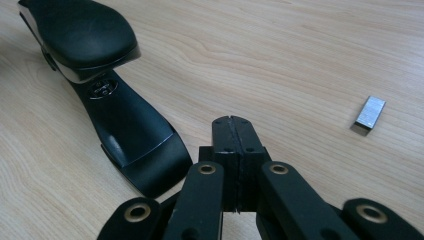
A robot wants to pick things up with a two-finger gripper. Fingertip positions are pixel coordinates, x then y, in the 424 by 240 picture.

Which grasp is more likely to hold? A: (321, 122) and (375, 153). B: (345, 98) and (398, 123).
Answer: B

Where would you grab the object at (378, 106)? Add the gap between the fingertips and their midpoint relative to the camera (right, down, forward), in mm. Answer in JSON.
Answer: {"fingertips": [[344, 107], [390, 128]], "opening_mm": 36, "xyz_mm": [126, -2, 176]}

